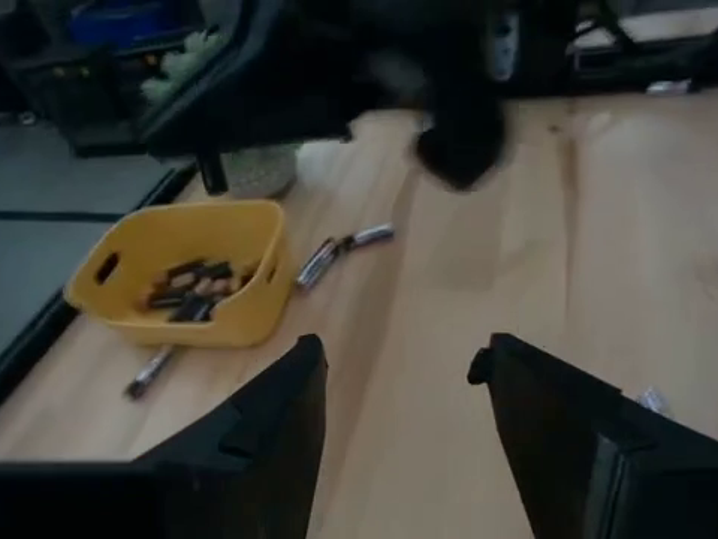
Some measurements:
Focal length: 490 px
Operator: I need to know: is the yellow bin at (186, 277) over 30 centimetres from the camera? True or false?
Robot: true
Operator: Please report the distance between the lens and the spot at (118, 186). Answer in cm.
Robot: approx. 240.4 centimetres
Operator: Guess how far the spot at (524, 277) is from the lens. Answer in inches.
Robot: approx. 13.1 inches
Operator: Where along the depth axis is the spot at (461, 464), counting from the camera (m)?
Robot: approx. 0.252 metres
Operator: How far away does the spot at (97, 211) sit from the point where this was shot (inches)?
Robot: approx. 89.0 inches
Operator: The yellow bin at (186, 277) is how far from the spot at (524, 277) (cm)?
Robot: approx. 26.1 centimetres
